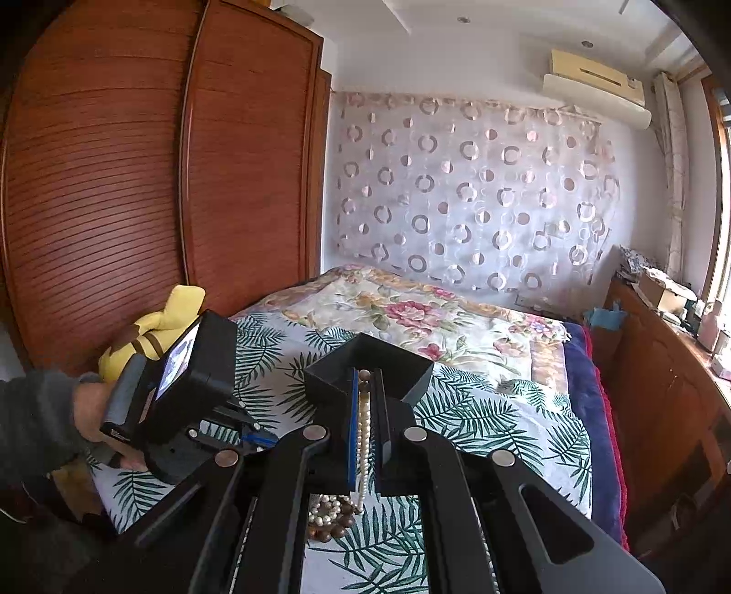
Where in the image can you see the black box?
(365, 365)

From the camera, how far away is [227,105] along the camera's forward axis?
777mm

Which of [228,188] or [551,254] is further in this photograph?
[551,254]

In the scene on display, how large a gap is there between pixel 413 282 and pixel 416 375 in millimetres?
1242

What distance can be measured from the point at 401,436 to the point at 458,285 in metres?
2.19

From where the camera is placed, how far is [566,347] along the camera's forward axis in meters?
1.02

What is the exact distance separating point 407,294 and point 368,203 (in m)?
1.11

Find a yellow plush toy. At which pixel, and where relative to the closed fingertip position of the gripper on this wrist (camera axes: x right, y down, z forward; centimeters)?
(150,333), offset (-57.2, 3.2, 46.3)

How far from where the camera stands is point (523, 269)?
6.041 feet

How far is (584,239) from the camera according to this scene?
151.9cm

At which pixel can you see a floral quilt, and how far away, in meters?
[411, 311], 1.296 meters

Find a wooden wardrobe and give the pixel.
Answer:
(137, 182)

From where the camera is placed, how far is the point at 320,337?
0.52 m

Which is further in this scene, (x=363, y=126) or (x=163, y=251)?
(x=363, y=126)

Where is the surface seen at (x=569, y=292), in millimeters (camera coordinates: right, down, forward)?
(1528, -115, 1698)

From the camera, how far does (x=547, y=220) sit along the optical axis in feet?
5.33

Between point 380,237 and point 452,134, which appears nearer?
point 452,134

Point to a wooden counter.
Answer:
(663, 365)

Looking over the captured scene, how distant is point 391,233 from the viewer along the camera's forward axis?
87.76 inches

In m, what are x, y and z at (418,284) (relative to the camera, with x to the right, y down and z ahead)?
(0.303, -0.133, 1.563)

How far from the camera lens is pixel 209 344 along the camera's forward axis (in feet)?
0.51

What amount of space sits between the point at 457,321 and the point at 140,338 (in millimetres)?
1210
